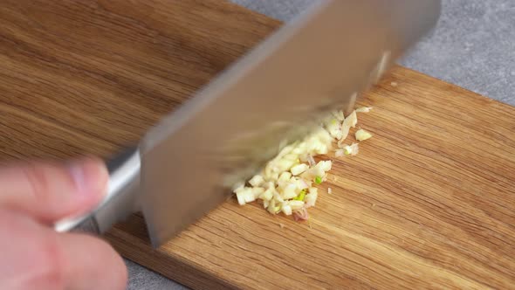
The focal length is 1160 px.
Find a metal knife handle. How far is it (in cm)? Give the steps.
Position in the image: (113, 196)
Opposite edges: (84, 230), (140, 159)
Size in the image = sqrt((140 - 84)^2 + (230 - 159)^2) = 90 px
Actual size: about 4.2 cm
Distance from the camera = focal length * actual size / size in the image = 1160 * 4.2 / 90 = 54.1 cm
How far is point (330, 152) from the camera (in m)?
0.623
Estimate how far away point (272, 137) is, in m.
0.604
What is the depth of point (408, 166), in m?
0.620
